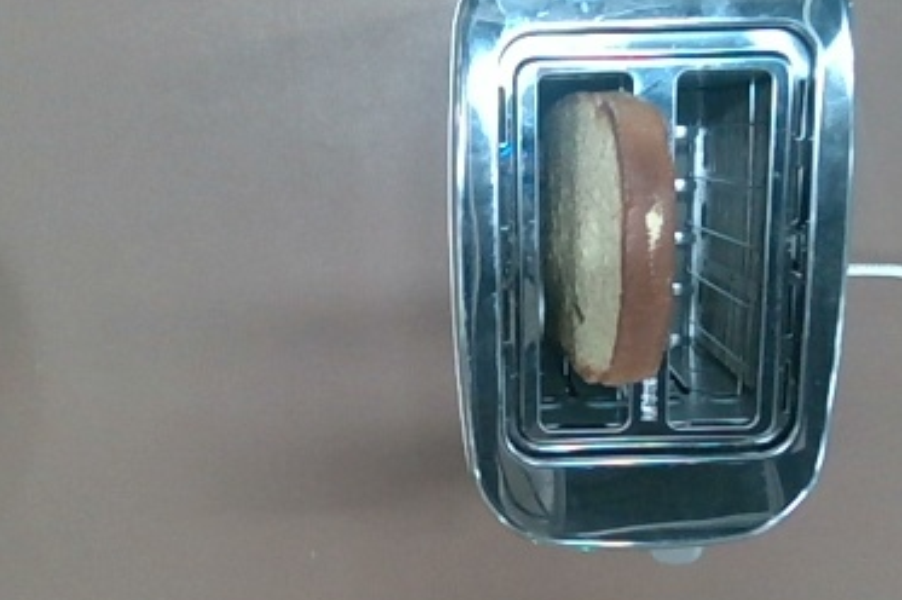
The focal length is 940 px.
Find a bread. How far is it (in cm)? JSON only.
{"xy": [608, 182], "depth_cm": 32.3}
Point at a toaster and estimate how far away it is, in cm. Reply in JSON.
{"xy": [704, 13], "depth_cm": 33.9}
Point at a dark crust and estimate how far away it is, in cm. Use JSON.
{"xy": [639, 129], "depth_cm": 31.0}
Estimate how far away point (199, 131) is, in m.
0.531
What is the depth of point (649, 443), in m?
0.383
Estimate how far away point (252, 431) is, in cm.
57.2
